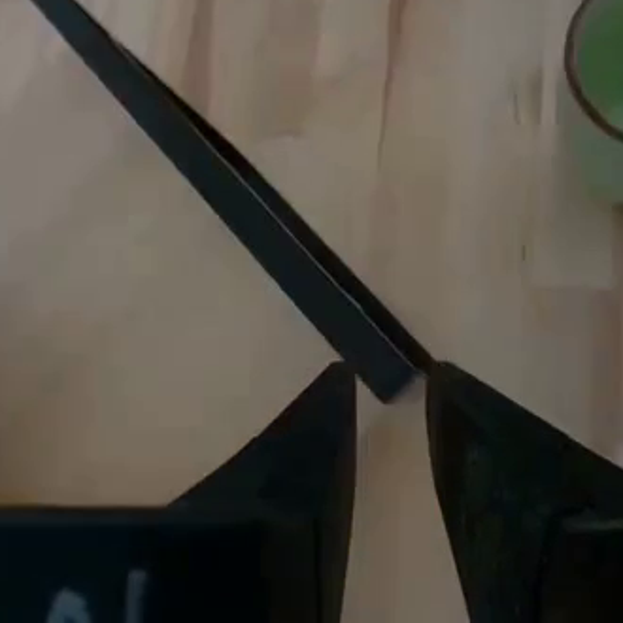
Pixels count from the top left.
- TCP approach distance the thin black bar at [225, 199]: 91 mm
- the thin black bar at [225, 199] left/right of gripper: left
